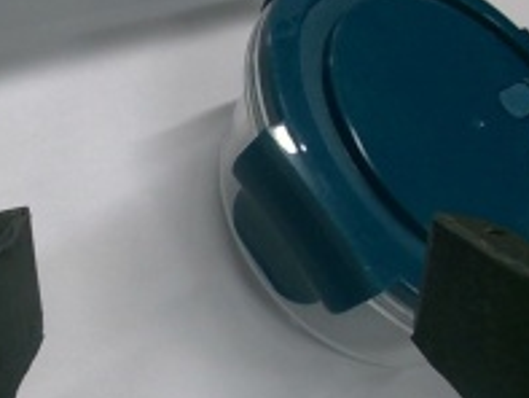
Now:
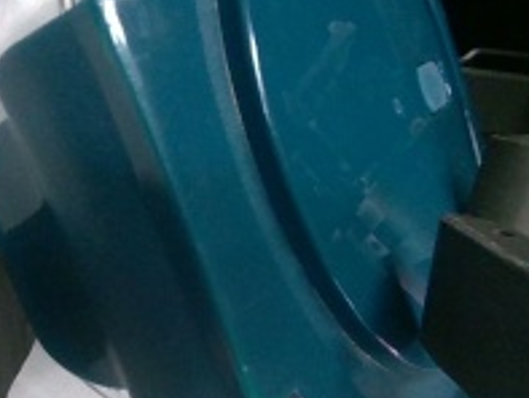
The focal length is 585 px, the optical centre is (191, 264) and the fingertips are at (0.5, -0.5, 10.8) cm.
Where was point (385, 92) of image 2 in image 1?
[470, 118]
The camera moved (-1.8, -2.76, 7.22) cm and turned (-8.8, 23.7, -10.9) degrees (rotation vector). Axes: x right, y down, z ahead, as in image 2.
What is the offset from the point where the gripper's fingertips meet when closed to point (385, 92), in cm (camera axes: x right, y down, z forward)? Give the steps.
Match in image 1: (470, 118)
Lens distortion: small
With the camera's turn undone = (470, 118) rotated by (8.8, -23.7, 10.9) degrees = (245, 70)
Shift in x = 245 - 385 = -140 px
Pixels from centre = 245 - 191 = 54 px
Depth = (focal length * move right - pixels from centre * move ahead) / shift = (585 * (-1.8) - 54 * 7.22) / (-140) = (-1053 - 389.88) / (-140) = -1442.88 / (-140) = 10.3 cm
Right of the camera = (x - centre x) * depth / focal length = (385 - 191) * 10.3 / 585 = 3.4 cm
Down from the camera = (y - centre y) * depth / focal length = (92 - 264) * 10.3 / 585 = -3.0 cm
Offset = (right, down, depth) - fingertips = (3.4, -3.0, 10.3) - (0.5, -0.5, 10.8) = (2.9, -2.5, -0.5) cm
Between the fingers? no
